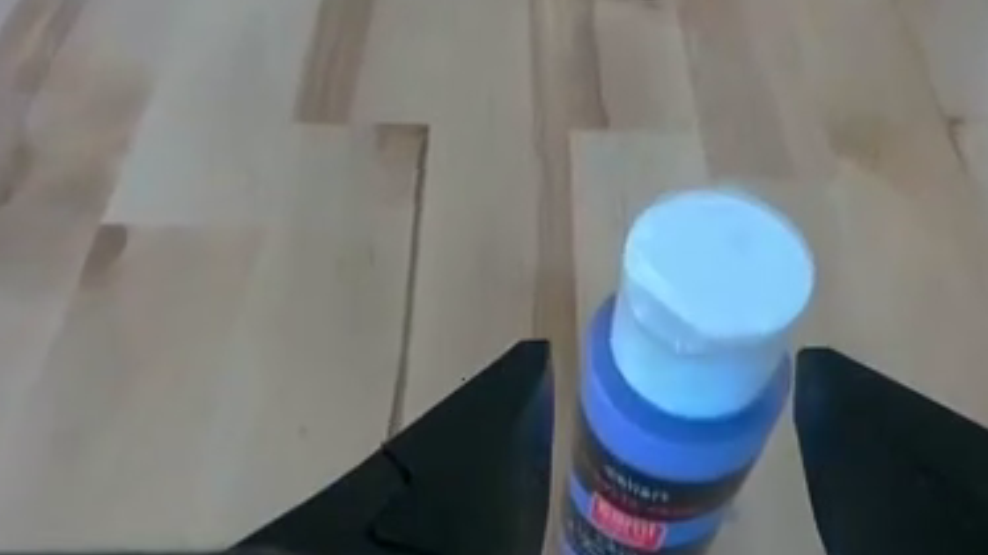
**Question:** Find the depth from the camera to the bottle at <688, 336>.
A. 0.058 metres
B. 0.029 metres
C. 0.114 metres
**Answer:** C.

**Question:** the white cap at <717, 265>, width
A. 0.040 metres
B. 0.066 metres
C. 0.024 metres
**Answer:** C.

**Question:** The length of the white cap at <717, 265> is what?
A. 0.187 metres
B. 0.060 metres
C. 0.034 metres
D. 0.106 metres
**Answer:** C.

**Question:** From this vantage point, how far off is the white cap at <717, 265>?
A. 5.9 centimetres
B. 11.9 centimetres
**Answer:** B.

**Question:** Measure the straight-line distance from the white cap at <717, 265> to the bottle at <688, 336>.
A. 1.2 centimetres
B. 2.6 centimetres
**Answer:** A.

